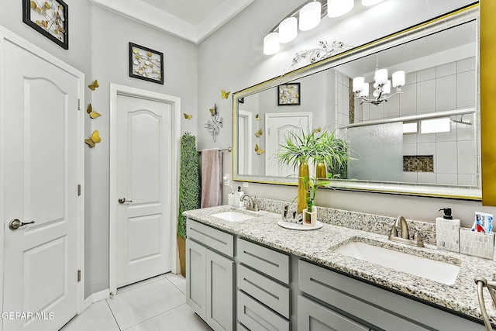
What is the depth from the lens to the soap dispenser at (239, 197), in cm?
232.8
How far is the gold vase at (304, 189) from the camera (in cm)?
169.7
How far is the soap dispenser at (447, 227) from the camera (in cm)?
114.7
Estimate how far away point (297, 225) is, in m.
1.579
